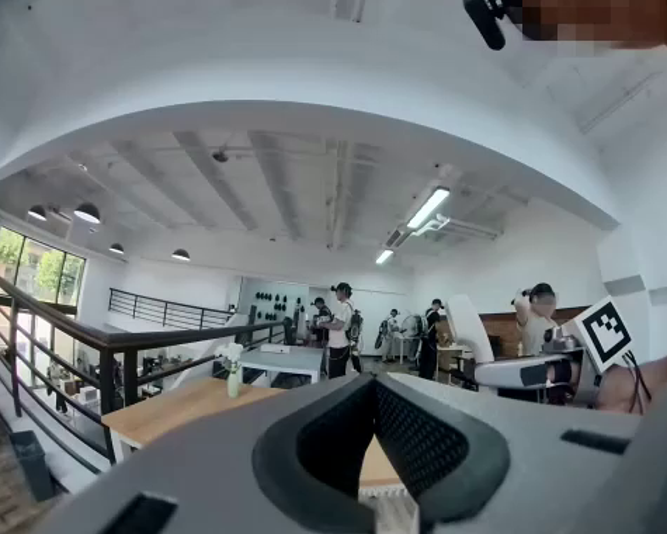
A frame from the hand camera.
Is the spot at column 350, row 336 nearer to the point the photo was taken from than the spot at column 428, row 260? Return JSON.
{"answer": true}

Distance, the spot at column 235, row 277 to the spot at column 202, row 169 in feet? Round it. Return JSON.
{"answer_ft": 13}

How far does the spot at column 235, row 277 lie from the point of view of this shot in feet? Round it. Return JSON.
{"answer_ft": 22}

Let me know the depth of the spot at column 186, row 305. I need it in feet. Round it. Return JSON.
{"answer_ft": 21}

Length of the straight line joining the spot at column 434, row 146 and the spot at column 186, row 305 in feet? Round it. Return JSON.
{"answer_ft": 26}

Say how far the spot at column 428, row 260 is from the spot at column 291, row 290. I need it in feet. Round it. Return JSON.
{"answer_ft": 15}

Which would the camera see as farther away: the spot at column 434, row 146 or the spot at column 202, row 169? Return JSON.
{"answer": "spot at column 202, row 169"}

